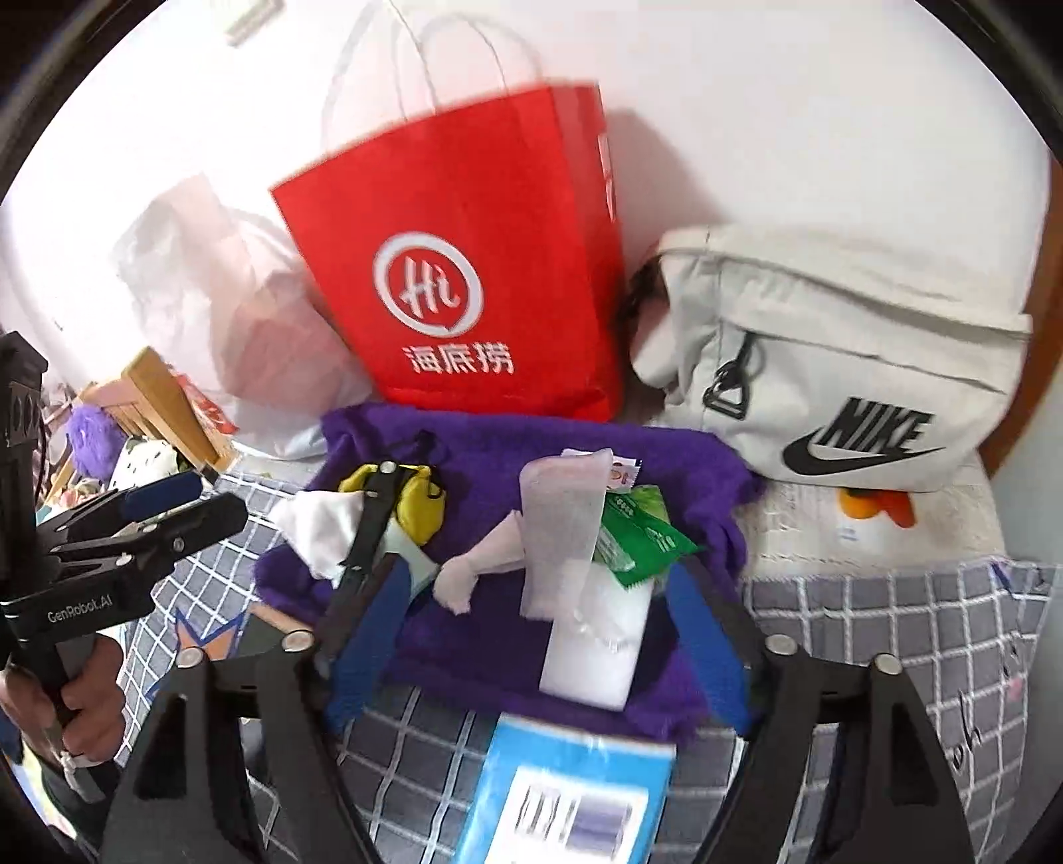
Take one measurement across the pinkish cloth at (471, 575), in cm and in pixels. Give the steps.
Actual size ~ 7.3 cm
Edges: (438, 602), (520, 536)
Size in pixels = sqrt((520 - 438)**2 + (602 - 536)**2) = 105 px
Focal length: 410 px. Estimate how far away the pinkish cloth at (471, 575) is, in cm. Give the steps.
Distance from the camera = focal length * actual size / size in pixels = 410 * 7.3 / 105 = 28.5 cm
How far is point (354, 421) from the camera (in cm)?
36.5
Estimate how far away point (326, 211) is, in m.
0.223
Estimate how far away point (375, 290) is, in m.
0.271
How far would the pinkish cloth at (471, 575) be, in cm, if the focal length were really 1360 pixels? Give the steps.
Distance from the camera = focal length * actual size / size in pixels = 1360 * 7.3 / 105 = 94.6 cm
